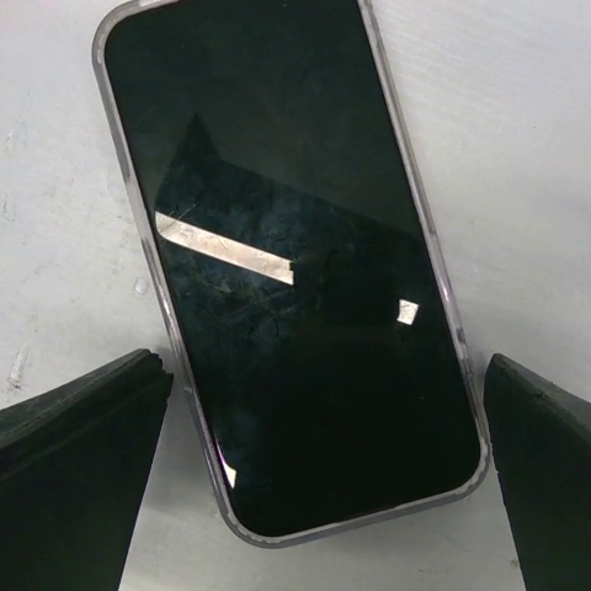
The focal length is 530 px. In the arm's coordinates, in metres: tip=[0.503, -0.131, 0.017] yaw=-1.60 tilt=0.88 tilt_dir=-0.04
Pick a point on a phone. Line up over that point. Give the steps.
Phone: at (293, 265)
Going straight down, the gripper lands at: (319, 362)
Gap right in the picture ≈ -0.007 m
Gap up in the picture ≈ 0.028 m
Picture right, in the arm's axes = (cos(yaw), sin(yaw)) = (cos(-1.60), sin(-1.60)) = (-0.029, -1.000)
Picture up, in the arm's axes = (-sin(yaw), cos(yaw)) = (1.000, -0.029)
Move = gap right * picture right + gap up * picture up = -0.007 * (-0.029, -1.000) + 0.028 * (1.000, -0.029) = (0.028, 0.006) m
New position = tip + move = (0.503, -0.131) + (0.028, 0.006) = (0.531, -0.125) m
Length of the move = sqrt(0.028^2 + 0.006^2) = 0.029 m
Lined up to begin with (within 0.02 m)? 0.029 >= 0.02, so no
